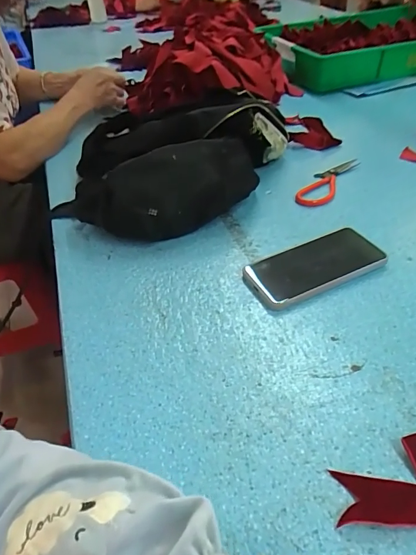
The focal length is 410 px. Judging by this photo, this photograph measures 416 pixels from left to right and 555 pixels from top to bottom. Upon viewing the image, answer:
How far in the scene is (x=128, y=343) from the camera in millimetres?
432

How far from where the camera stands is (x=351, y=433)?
34.4 centimetres

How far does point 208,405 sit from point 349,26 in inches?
43.41

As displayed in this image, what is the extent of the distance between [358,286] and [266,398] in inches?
7.28

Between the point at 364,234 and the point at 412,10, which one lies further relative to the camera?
the point at 412,10

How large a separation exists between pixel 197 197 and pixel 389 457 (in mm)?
359

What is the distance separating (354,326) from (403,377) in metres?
0.070

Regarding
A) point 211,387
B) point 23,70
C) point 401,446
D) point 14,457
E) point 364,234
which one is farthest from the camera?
point 23,70

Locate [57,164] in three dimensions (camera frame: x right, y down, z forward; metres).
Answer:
(-0.285, -0.214, 0.776)

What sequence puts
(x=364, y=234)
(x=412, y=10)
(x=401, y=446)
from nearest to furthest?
(x=401, y=446) < (x=364, y=234) < (x=412, y=10)

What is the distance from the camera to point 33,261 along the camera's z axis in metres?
0.947

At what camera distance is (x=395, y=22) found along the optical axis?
3.742ft

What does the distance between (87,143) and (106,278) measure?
26.4 centimetres

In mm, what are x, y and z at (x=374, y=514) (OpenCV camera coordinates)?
(117, 166, 287)

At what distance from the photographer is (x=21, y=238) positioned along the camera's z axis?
0.920 meters

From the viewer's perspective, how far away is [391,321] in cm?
43.0

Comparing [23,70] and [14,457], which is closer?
[14,457]

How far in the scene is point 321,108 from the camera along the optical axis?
0.859 m

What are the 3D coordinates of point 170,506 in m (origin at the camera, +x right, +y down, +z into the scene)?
(-0.022, 0.135, 0.242)

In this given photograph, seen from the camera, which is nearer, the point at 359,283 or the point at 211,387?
the point at 211,387

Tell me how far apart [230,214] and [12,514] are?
444 mm

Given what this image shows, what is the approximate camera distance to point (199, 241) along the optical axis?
55.8 centimetres

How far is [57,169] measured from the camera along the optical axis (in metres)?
0.774
